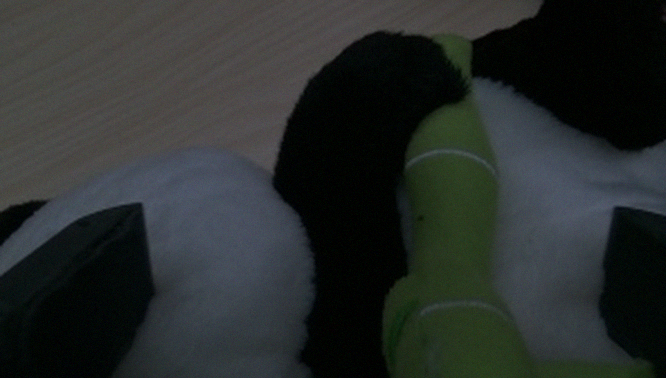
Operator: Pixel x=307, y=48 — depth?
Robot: Looking through the camera, pixel x=307, y=48 is about 0.265 meters away.
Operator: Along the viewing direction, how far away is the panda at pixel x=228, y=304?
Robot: From the lens, the panda at pixel x=228, y=304 is about 0.097 meters away.
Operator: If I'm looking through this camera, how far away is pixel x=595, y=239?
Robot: From the viewpoint of this photo, pixel x=595, y=239 is 0.089 meters away.
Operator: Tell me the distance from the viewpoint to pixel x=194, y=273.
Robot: In camera coordinates, pixel x=194, y=273 has a depth of 0.098 meters.
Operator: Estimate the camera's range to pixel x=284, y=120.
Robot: Pixel x=284, y=120 is at a depth of 0.243 meters.
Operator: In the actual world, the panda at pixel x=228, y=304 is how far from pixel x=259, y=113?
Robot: The 3D distance between the panda at pixel x=228, y=304 and pixel x=259, y=113 comes to 0.161 meters.
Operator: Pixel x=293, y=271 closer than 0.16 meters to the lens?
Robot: Yes
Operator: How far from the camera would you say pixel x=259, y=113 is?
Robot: Seen from the camera, pixel x=259, y=113 lies at a depth of 0.245 meters.
